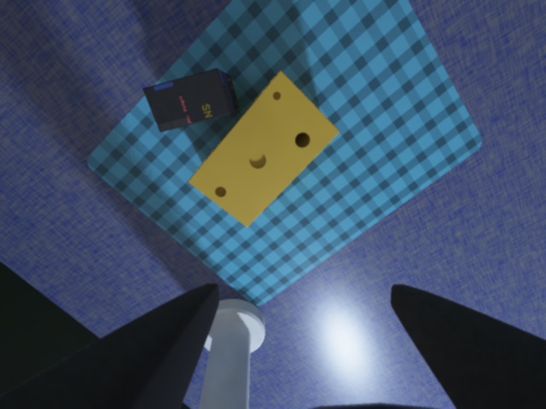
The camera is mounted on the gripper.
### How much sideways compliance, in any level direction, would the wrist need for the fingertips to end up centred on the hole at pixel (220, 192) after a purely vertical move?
around 5.5cm

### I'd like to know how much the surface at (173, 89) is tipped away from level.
around 0°

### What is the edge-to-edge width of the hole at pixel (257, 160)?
around 1.4cm

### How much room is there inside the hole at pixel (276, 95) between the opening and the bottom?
around 0.3cm

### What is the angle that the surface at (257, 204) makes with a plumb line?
around 90°

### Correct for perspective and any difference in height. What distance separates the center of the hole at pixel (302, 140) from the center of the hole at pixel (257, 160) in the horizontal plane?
around 4.1cm

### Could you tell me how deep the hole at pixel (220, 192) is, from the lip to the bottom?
around 0.6cm

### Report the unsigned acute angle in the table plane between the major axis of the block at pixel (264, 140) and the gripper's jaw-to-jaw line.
around 46°

